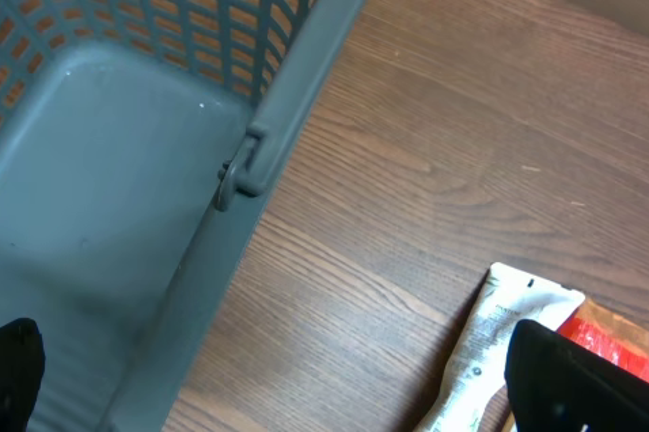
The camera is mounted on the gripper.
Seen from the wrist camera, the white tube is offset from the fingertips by 21.0 cm to the right.
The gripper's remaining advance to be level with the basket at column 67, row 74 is 36.2 cm.
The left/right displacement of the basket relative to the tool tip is 19.7 cm to the left.
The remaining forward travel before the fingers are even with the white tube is 22.1 cm.
